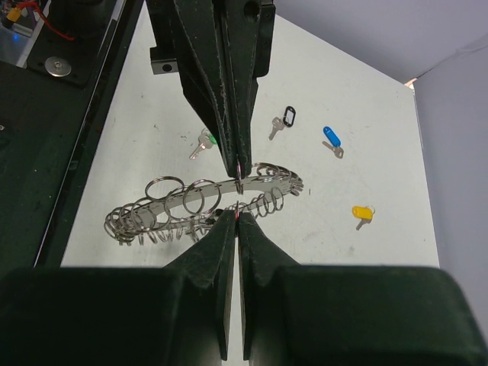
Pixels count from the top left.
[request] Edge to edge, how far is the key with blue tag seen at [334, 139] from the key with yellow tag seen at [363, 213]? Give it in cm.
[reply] 10.0 centimeters
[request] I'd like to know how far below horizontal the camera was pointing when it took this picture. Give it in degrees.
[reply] 57 deg
